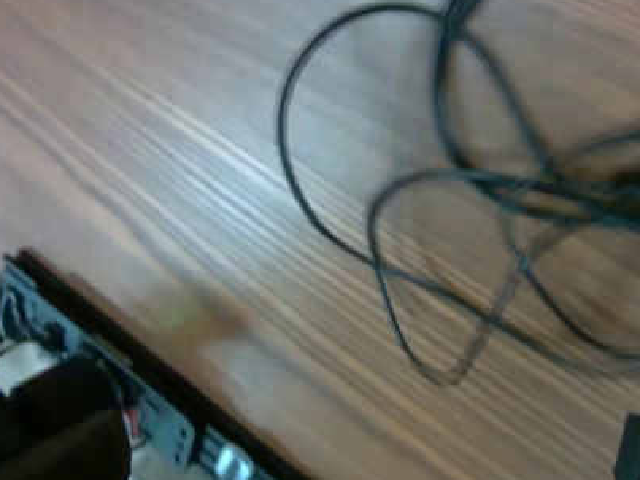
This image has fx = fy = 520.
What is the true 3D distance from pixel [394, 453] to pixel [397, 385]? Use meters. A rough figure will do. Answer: The direct distance between pixel [394, 453] and pixel [397, 385] works out to 0.06 m.
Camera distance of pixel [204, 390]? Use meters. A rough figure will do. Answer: Pixel [204, 390] lies at roughly 0.43 m from the camera.
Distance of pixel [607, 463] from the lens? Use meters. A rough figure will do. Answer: Seen from the camera, pixel [607, 463] lies at a depth of 0.25 m.
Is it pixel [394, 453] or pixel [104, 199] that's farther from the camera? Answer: Of pixel [394, 453] and pixel [104, 199], the more distant from the viewpoint is pixel [104, 199].
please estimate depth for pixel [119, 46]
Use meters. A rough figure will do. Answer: Pixel [119, 46] sits 0.34 m from the camera.
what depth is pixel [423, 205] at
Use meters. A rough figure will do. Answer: The distance between the lens and pixel [423, 205] is 0.26 m.
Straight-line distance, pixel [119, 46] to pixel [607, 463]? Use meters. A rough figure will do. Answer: The 3D distance between pixel [119, 46] and pixel [607, 463] comes to 0.37 m.
